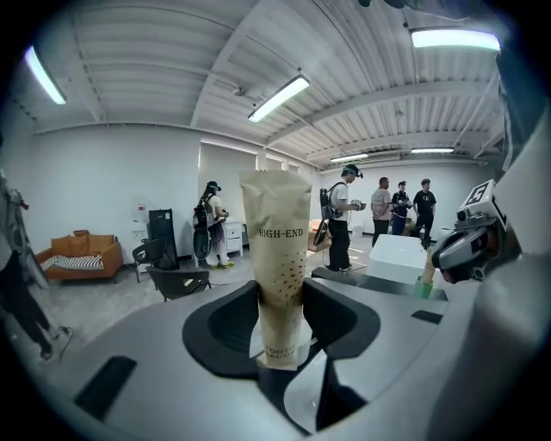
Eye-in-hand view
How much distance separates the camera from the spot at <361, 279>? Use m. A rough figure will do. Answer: 0.51 m.
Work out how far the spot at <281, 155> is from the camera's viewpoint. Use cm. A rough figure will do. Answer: 386 cm.
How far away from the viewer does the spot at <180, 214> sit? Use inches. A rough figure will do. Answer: 84 in.
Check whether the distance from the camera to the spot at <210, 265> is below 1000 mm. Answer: No.
